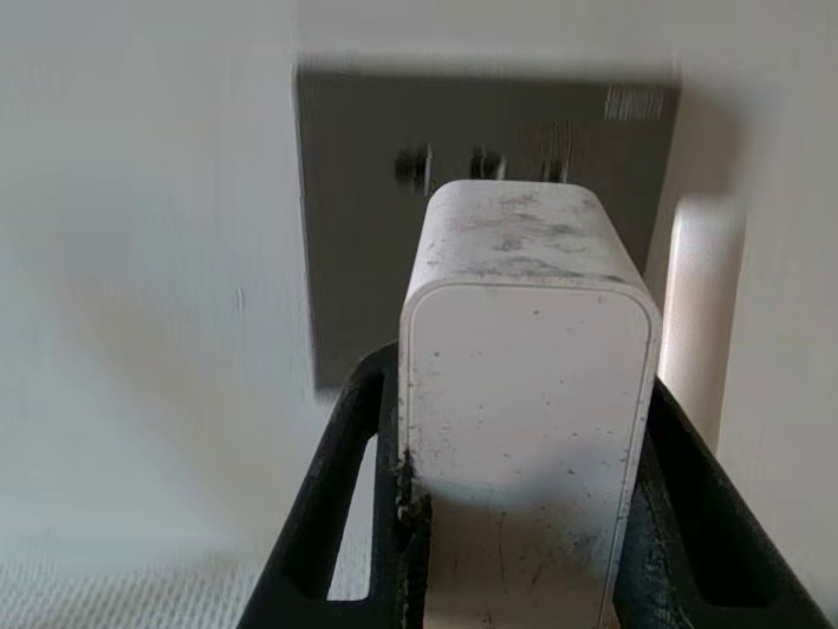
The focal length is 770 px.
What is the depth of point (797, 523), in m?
0.276
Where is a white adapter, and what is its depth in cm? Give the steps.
Position in the image: (533, 319)
Endpoints: (399, 412), (643, 428)
Size in the image = √((643 − 399)² + (428 − 412)²) = 245 px
Physical size ≈ 2.9 cm
Depth = focal length × physical size / size in the image = 770 × 2.9 / 245 = 9.1 cm
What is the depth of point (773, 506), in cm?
27.2
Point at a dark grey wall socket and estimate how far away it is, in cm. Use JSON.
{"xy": [402, 130], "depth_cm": 18.4}
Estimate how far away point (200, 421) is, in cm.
23.7
